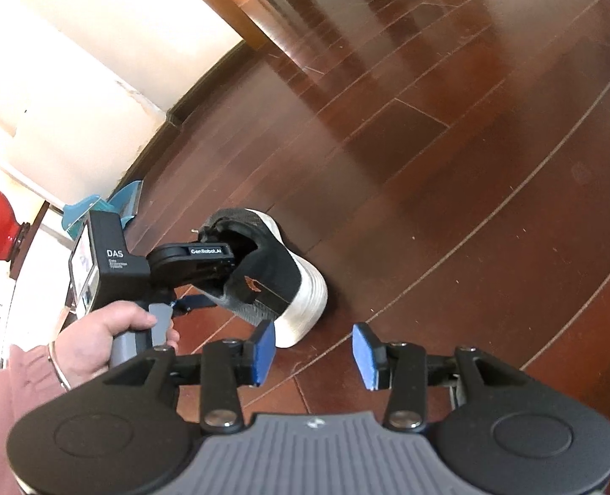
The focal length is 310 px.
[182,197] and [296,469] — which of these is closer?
[296,469]

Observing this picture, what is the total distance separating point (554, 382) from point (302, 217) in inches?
13.35

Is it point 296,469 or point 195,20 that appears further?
point 195,20

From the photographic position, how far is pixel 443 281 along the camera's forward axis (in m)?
0.261

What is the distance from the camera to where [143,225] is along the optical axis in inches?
31.55

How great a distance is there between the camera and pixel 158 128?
101.7cm

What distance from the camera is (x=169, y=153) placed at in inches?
38.39

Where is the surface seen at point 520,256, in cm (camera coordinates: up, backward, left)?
(-0.7, -22.5, -18.2)

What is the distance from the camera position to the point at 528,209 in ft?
0.768

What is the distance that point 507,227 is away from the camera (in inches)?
9.51

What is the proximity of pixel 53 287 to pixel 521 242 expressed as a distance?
4.090 ft

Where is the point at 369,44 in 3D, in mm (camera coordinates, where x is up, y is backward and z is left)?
(413, -537, -127)

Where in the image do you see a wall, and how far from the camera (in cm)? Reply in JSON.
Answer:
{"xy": [99, 56], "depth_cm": 77.9}

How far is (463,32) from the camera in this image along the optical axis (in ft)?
1.274

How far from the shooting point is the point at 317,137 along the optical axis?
477 mm

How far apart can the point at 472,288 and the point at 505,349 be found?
6.1 cm

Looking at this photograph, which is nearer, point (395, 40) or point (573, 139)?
point (573, 139)

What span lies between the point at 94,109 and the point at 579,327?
1295 mm
